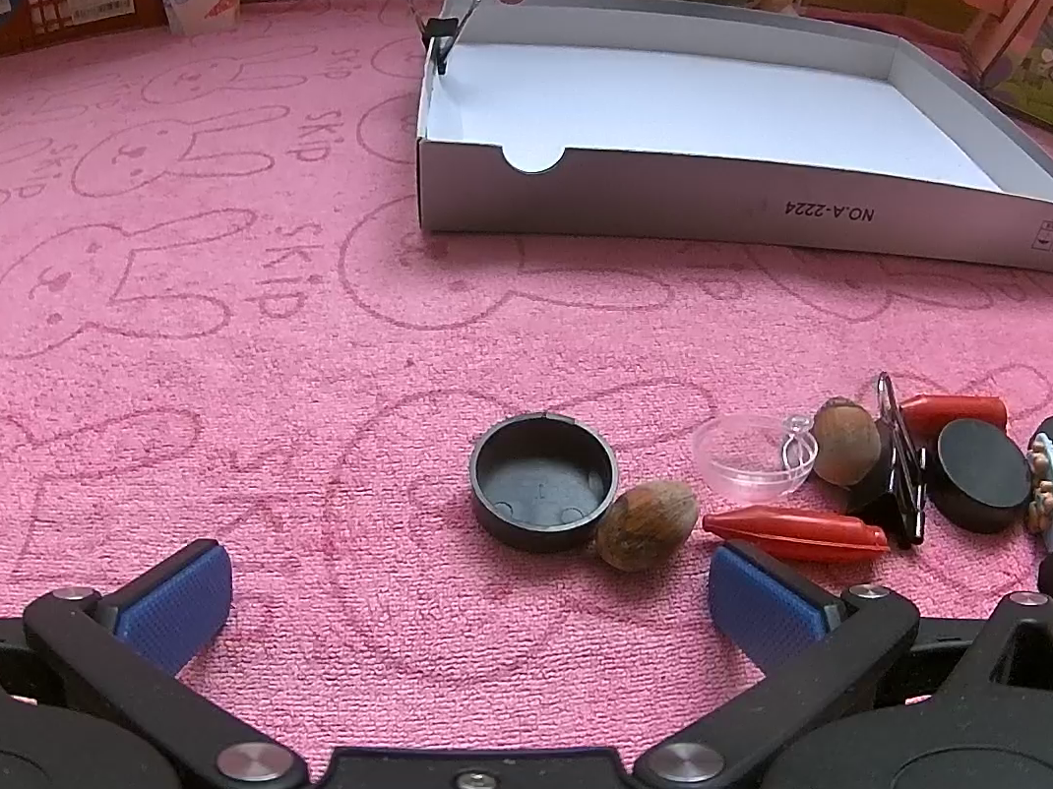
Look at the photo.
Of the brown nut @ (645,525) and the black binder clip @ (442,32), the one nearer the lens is the brown nut.
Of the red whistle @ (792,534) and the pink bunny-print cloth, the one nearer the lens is the red whistle.
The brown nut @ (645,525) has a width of 2.4 centimetres.
